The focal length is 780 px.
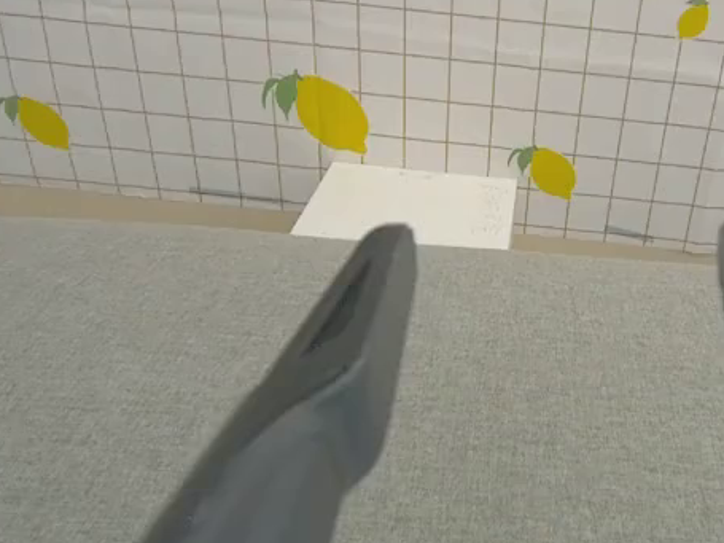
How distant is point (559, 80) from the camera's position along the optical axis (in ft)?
2.70

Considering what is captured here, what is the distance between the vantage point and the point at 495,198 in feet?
2.87

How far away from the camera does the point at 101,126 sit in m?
0.99

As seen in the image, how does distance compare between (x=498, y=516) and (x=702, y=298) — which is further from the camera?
(x=702, y=298)

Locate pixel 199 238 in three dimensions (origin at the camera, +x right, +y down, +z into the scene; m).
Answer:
(-0.084, -0.019, 0.440)

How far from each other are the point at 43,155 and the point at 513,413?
2.901 ft

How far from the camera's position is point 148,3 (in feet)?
2.90

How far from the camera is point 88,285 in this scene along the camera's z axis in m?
0.39

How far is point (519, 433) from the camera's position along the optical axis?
0.29 m

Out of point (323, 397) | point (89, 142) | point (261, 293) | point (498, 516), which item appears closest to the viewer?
point (323, 397)

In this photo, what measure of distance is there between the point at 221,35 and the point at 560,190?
42.1cm

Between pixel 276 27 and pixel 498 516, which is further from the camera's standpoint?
pixel 276 27

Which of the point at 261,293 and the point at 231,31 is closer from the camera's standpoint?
the point at 261,293

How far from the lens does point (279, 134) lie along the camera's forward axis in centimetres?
94.6

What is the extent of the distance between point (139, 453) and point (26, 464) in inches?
1.42

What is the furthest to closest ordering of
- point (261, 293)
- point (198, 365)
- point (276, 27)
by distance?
1. point (276, 27)
2. point (261, 293)
3. point (198, 365)

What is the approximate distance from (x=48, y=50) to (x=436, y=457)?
82.9 centimetres

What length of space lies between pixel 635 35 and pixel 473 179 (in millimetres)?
254

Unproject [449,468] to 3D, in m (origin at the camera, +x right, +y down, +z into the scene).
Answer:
(0.031, 0.068, 0.278)

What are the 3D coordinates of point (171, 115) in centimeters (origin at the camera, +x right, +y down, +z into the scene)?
(-21.9, -18.6, 96.4)

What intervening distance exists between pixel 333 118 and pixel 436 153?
125 millimetres

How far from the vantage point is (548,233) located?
3.062ft

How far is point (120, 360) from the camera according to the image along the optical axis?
341mm
